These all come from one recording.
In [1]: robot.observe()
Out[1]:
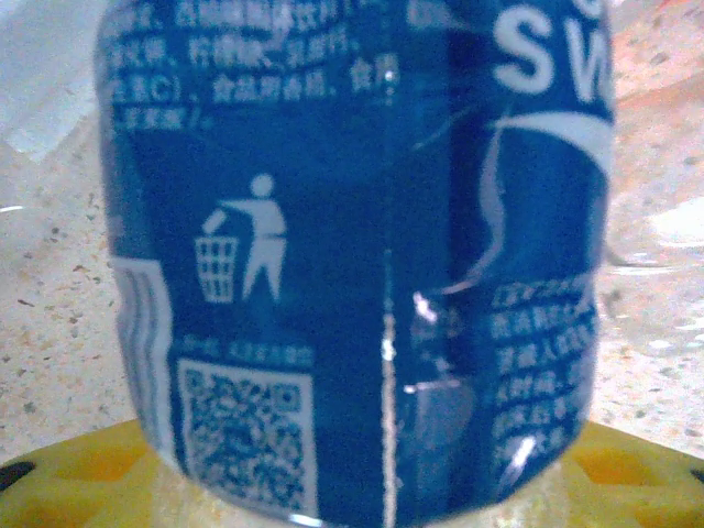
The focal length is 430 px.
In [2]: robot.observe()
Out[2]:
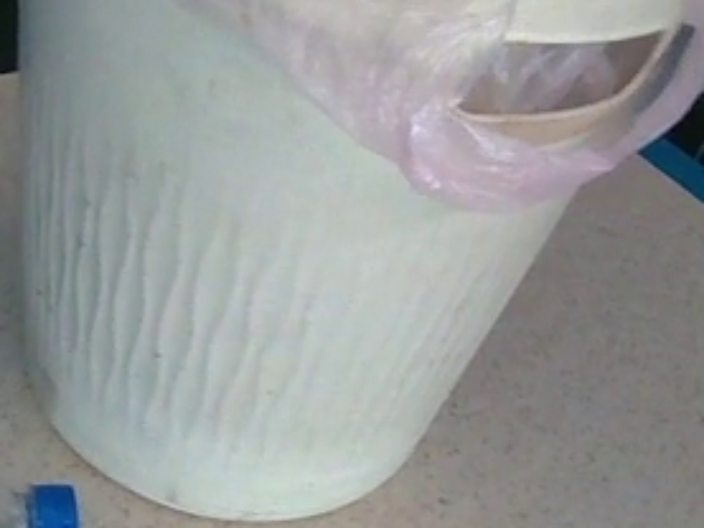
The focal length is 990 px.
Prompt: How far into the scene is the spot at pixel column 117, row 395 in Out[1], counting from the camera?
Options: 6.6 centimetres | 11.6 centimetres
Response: 11.6 centimetres

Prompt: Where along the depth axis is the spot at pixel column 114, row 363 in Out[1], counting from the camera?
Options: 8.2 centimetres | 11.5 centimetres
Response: 11.5 centimetres

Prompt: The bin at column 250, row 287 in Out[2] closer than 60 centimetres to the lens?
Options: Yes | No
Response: Yes

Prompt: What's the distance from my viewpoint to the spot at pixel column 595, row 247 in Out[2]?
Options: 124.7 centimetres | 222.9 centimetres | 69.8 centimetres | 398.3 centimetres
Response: 69.8 centimetres

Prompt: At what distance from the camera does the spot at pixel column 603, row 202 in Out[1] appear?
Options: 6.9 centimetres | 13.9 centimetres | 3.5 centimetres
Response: 13.9 centimetres

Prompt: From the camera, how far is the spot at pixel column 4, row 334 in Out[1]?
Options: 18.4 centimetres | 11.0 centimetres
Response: 11.0 centimetres

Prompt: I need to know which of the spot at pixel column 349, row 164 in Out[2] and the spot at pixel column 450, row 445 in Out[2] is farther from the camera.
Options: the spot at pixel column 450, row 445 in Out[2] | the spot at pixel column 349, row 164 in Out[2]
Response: the spot at pixel column 450, row 445 in Out[2]

